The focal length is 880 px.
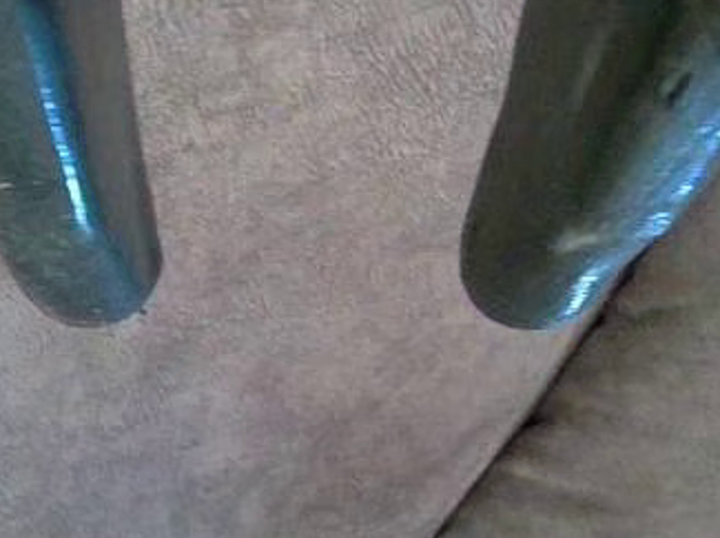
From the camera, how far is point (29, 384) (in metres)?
0.307

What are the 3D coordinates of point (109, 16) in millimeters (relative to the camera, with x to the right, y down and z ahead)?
(-20, -20, 70)

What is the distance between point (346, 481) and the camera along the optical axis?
40.5cm

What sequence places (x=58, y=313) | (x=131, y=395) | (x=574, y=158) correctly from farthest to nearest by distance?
(x=131, y=395) > (x=58, y=313) > (x=574, y=158)

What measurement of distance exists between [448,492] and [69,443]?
21.0cm

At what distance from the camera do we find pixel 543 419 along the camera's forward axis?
443 millimetres

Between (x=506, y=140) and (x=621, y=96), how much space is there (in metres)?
0.025

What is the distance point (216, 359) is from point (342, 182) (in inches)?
3.24

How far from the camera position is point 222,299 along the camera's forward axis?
322mm

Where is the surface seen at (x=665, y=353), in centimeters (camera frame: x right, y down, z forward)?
(13.4, 3.8, 39.3)

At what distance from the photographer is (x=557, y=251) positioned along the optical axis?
82mm

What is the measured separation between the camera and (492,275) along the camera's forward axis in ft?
0.317

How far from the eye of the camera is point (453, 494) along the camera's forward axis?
462mm

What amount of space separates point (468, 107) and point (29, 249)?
0.276 m

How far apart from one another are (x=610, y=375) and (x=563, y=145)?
1.178 ft

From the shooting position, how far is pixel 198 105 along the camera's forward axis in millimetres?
290

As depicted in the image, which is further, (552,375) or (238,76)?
(552,375)

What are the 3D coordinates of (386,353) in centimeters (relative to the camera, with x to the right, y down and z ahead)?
(1.1, 3.6, 36.9)

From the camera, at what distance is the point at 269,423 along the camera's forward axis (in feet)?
1.189

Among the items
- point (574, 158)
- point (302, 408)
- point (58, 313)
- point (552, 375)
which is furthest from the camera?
point (552, 375)

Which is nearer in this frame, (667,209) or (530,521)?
(667,209)

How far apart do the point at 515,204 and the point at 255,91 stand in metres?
0.224
